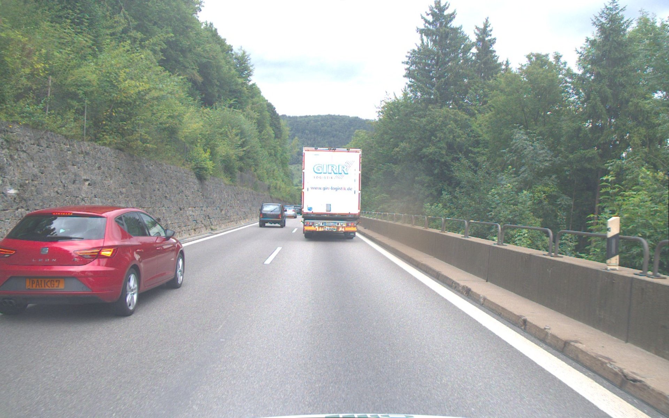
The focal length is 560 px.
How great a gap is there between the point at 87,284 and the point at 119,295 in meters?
0.79

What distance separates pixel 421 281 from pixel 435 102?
4500 cm

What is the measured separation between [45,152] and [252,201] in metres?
41.0

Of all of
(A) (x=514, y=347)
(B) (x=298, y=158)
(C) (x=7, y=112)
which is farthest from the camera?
(B) (x=298, y=158)

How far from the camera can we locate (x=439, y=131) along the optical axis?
4695cm

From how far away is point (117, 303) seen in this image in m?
7.11

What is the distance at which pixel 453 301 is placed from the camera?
9265 mm

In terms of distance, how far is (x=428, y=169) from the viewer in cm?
4945

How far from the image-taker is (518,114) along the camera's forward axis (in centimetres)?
3191

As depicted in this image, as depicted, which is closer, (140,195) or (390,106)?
(140,195)

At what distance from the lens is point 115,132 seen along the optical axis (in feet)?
62.6

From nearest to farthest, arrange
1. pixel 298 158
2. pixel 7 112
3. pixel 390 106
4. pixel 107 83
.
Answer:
pixel 7 112 → pixel 107 83 → pixel 298 158 → pixel 390 106

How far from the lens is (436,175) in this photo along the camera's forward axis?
49.4m

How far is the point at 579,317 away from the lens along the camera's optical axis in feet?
24.1

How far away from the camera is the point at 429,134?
51.1 meters

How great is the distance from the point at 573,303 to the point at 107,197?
13.7 metres

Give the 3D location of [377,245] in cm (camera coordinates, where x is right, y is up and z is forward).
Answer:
(152, -152, 2275)

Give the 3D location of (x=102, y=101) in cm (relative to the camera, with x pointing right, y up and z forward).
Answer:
(-772, 321, 1829)

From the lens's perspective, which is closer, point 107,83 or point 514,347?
point 514,347

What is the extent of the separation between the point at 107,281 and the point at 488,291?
5969 millimetres

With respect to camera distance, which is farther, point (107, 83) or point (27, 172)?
point (107, 83)

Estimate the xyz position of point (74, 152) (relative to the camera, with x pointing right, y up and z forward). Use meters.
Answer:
(-7.15, 1.36, 15.13)

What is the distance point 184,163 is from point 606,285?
26.1 m
